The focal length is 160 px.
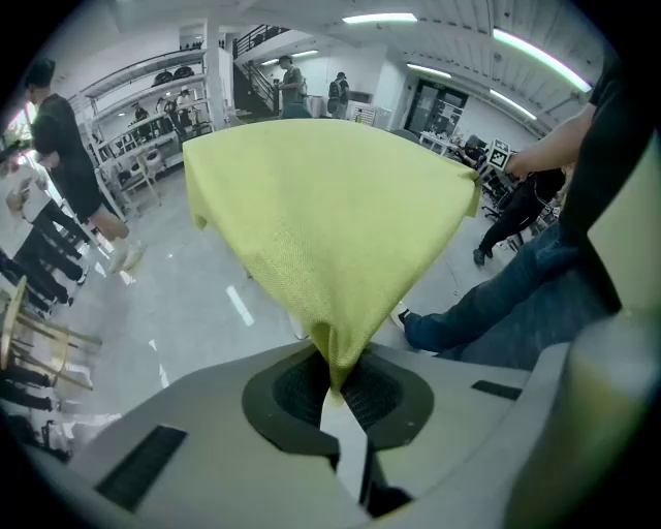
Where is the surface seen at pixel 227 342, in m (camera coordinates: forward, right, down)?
(0.847, -0.677, 0.528)

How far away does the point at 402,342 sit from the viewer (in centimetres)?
100.9

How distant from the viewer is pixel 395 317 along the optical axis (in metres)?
1.088

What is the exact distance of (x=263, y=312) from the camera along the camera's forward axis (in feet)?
3.330

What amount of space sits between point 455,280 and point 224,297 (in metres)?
2.155

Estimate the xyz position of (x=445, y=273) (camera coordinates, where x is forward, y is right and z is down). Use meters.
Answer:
(1.446, 1.204, 0.123)

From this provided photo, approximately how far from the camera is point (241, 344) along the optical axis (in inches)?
33.85

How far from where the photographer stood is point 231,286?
3.540ft

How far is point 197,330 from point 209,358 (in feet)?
0.711

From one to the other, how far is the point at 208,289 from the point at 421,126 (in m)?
8.954

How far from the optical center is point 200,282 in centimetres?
104.1

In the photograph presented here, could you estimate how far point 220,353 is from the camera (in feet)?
2.608

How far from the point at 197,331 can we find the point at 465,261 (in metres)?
2.730

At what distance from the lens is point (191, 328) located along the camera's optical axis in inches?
32.82

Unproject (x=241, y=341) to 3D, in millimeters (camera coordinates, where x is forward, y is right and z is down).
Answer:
(872, -587, 519)

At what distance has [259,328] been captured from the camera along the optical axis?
0.950 metres
